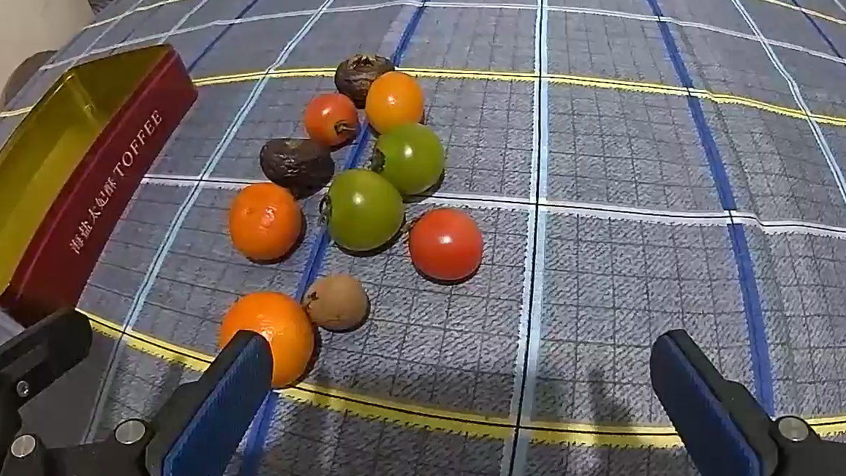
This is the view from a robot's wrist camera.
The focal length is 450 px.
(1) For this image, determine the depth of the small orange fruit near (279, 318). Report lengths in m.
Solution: approximately 0.159 m
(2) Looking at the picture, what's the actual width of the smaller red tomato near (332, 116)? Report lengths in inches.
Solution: approximately 1.2 in
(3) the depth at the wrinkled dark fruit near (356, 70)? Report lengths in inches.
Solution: approximately 10.7 in
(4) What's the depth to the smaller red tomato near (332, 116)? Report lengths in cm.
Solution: approximately 24.3 cm
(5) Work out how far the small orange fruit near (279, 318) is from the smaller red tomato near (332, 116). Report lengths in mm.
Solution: approximately 125 mm
